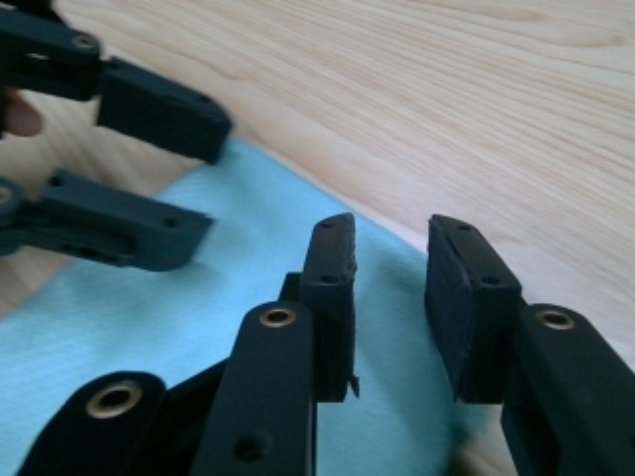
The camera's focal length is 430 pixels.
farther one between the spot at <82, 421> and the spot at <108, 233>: The spot at <108, 233>.
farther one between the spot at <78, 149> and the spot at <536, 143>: The spot at <78, 149>.
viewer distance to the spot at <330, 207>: 14cm.
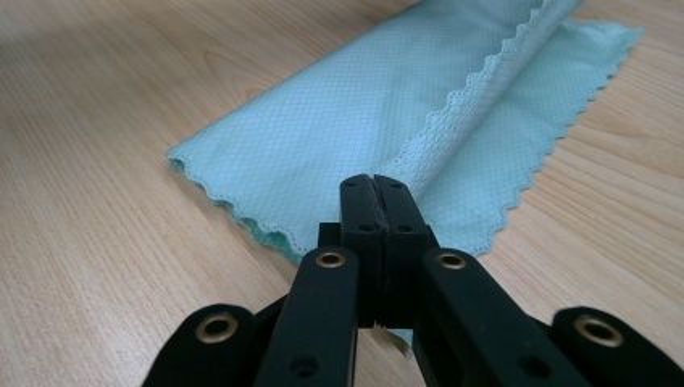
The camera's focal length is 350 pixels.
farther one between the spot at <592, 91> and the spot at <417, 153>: The spot at <592, 91>.
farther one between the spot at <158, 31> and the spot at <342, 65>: The spot at <158, 31>.
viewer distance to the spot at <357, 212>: 9cm.
